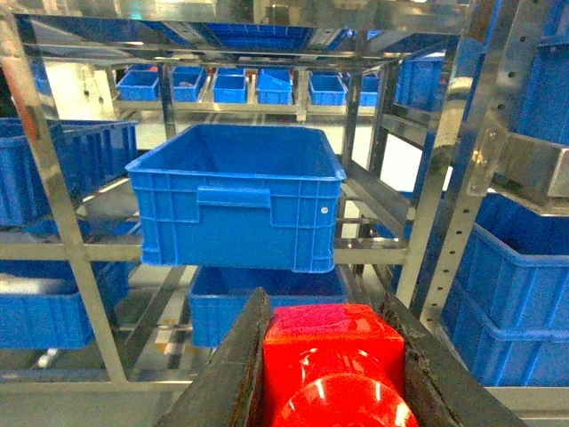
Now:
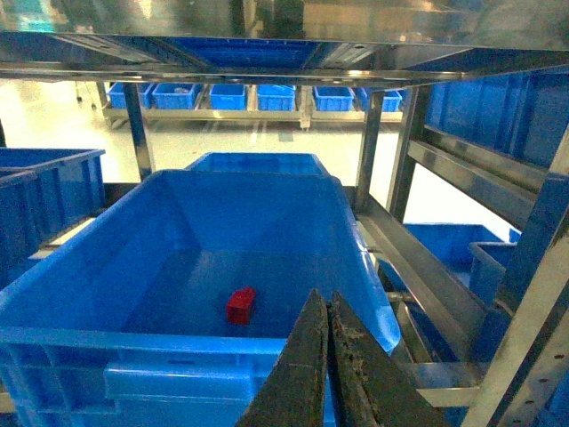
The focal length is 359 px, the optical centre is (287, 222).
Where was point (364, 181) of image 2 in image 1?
[347, 149]
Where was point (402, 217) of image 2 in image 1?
[378, 178]
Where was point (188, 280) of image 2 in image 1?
hidden
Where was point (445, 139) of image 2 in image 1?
[410, 112]
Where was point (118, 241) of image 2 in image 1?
[176, 160]
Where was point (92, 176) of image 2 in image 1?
[129, 141]
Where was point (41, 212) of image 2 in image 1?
[99, 161]
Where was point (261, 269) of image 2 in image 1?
hidden
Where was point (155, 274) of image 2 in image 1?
hidden
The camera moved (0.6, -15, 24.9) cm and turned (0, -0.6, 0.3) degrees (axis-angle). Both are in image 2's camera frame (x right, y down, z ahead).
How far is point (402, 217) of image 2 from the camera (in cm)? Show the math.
Same point in image 1: (378, 178)
Lens distortion: small
Corrected for the turn = (378, 178) rotated by (0, 0.6, -0.3) degrees = (382, 177)
Parallax in y = 177 - 217 = -40 px
Pixels from centre = 177 - 222 = -45 px
Depth = (focal length · move down - pixels from centre · move ahead) / parallax = (359 · (-15) - (-45) · 24.9) / (-40) = (-5385 - (-1120.5)) / (-40) = -4264.5 / (-40) = 106.6 cm
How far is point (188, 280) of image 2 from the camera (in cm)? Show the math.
Same point in image 1: hidden, so can't triangulate
Estimated depth ≈ 61.0 cm
